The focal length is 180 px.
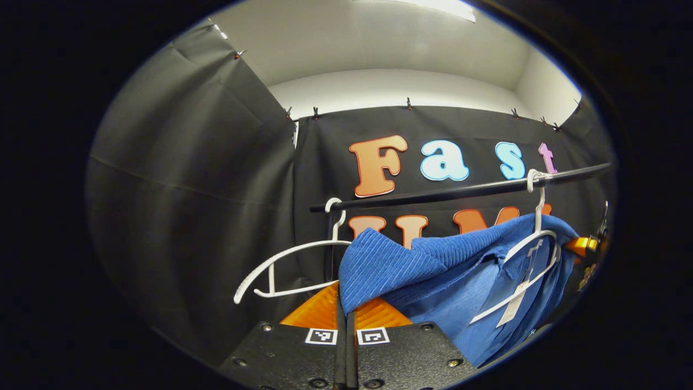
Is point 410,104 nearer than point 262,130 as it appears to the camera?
No

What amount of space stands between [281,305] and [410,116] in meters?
1.19

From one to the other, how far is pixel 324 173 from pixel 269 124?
37.4 cm

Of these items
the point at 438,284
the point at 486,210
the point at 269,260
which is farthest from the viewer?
the point at 486,210

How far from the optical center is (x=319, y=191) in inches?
32.58

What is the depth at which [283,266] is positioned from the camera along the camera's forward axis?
0.64 meters

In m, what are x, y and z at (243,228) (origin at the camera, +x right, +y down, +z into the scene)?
(-0.330, 0.122, 0.487)

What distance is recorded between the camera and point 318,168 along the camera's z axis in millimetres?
870

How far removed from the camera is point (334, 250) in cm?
32.3

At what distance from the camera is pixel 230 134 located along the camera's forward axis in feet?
1.45

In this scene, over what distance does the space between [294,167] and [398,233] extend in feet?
2.02

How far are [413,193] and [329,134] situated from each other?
788 millimetres

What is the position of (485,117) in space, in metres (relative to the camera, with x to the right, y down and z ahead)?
(0.767, -0.493, 0.653)

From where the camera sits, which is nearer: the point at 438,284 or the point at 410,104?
the point at 438,284

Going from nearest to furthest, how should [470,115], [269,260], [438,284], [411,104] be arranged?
1. [438,284]
2. [269,260]
3. [470,115]
4. [411,104]

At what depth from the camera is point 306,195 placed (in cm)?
82.0

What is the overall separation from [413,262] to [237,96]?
0.70 metres

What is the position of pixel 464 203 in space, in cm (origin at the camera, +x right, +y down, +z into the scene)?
(48.0, 4.1, 60.4)

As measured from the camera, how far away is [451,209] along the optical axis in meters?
0.62

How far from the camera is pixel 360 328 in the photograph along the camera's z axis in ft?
0.24

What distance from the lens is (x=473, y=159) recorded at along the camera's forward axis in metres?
0.63

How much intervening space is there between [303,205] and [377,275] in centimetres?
72.3

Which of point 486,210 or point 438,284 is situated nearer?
point 438,284
